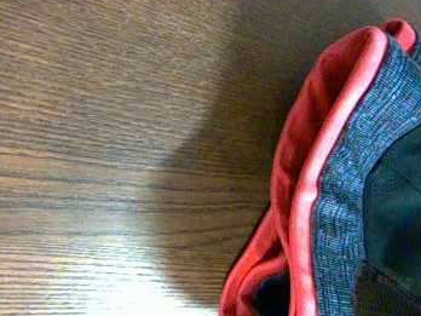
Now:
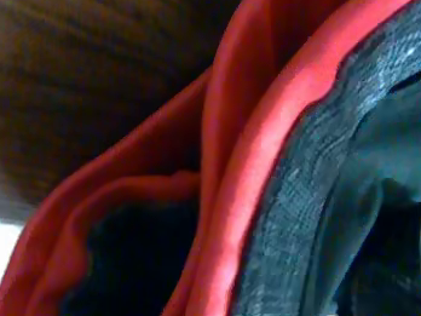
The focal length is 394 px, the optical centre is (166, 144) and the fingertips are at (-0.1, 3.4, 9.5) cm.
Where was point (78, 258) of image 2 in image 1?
[251, 313]
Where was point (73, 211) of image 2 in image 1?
[239, 290]
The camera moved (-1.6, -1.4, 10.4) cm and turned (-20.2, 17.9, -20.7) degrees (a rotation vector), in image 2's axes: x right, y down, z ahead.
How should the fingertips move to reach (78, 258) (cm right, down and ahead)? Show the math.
In image 1: (251, 313)
Lens distortion: small
Without the rotation = (251, 313) rotated by (20.2, -17.9, 20.7) degrees = (90, 162)
Parallax in y = 162 − 258 = -96 px
Pixels from centre = 162 − 144 = 18 px
Depth = (focal length × move down − pixels from centre × move ahead) ÷ parallax = (394 × (-1.4) − 18 × 10.4) ÷ (-96) = (-551.6 − 187.2) ÷ (-96) = -738.8 ÷ (-96) = 7.7 cm
Right of the camera = (x − centre x) × depth ÷ focal length = (78 − 166) × 7.7 ÷ 394 = -1.7 cm
Down from the camera = (y − centre y) × depth ÷ focal length = (258 − 144) × 7.7 ÷ 394 = 2.2 cm
Offset = (right, down, depth) − fingertips = (-1.7, 2.2, 7.7) − (-0.1, 3.4, 9.5) = (-1.6, -1.2, -1.8) cm
Between the fingers? no
